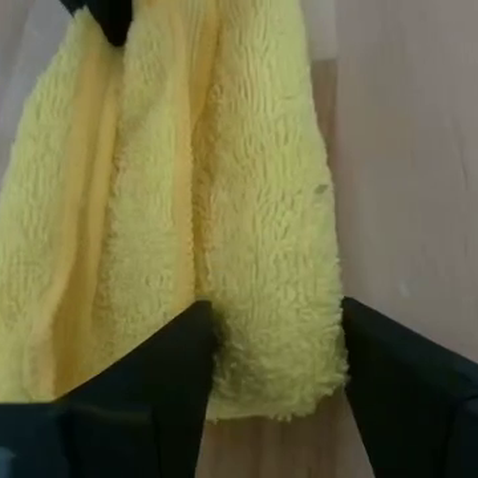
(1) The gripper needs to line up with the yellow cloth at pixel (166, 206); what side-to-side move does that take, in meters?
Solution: Left by 0.028 meters
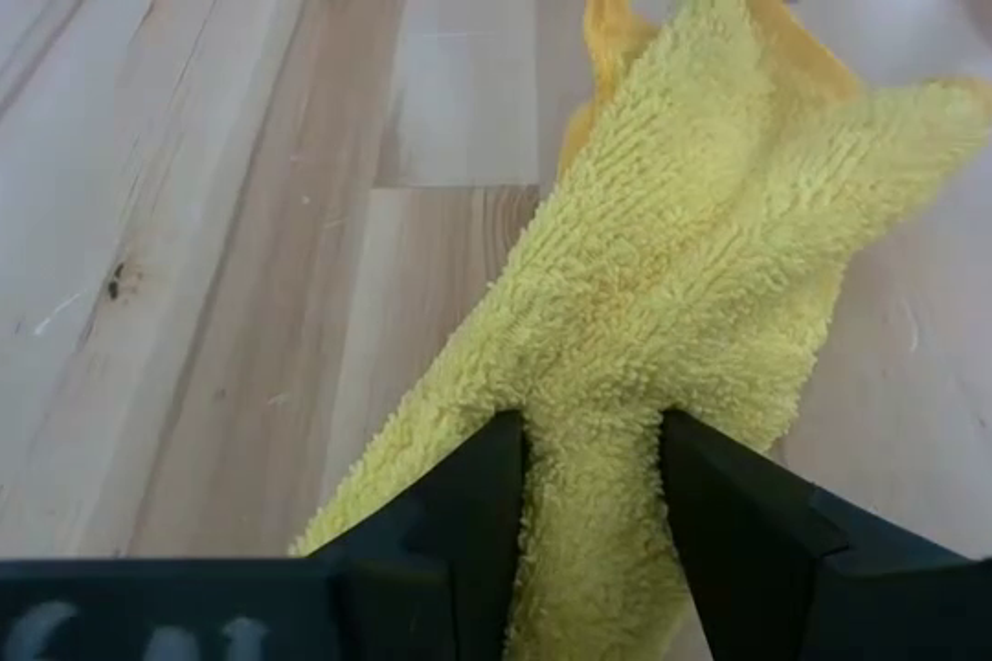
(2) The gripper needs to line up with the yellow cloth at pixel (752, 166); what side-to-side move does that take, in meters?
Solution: Right by 0.035 meters
